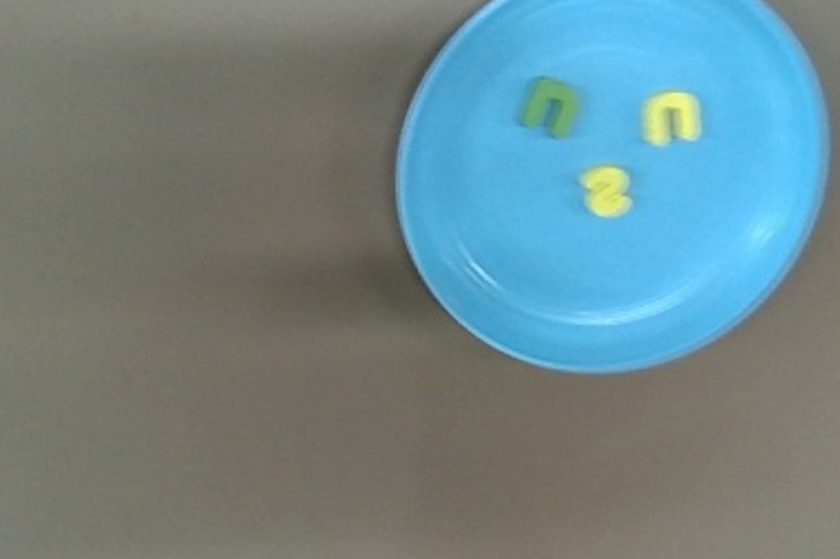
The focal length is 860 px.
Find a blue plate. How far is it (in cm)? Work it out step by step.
Pixel: (613, 169)
Edge pixels: (399, 164), (825, 164)
Size in the image = 825 − 399 = 426 px
Physical size ≈ 19.8 cm
Distance from the camera = focal length × physical size / size in the image = 860 × 19.8 / 426 = 40.0 cm
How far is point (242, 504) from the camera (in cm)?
48.6
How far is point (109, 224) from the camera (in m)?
0.413
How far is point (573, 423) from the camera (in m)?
0.477
